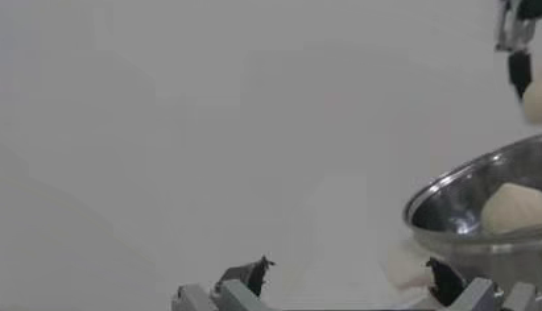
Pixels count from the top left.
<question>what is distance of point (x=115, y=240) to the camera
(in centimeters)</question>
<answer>Its depth is about 70.8 centimeters.</answer>
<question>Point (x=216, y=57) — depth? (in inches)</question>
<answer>It's about 26.7 inches away.</answer>
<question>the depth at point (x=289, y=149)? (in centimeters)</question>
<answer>It's roughly 68.5 centimeters from the lens.</answer>
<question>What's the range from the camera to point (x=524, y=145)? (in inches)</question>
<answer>18.3 inches from the camera.</answer>
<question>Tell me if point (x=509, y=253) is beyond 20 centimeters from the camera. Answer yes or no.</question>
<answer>Yes.</answer>
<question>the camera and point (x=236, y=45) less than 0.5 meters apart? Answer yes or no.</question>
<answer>No.</answer>
